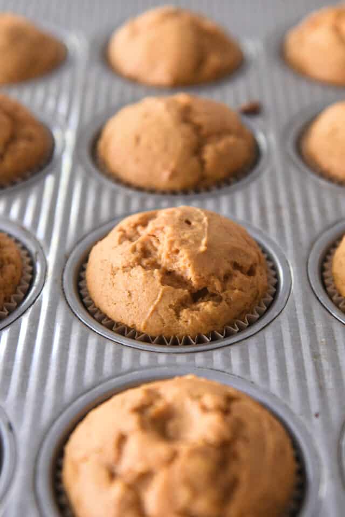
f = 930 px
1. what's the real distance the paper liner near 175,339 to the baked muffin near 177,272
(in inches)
0.9 in
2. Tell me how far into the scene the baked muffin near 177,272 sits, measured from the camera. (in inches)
12.6 in
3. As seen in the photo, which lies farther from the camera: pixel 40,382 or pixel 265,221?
Pixel 265,221
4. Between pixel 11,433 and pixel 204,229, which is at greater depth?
Pixel 204,229
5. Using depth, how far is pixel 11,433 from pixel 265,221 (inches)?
5.2 in
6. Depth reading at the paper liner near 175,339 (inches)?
12.4 in
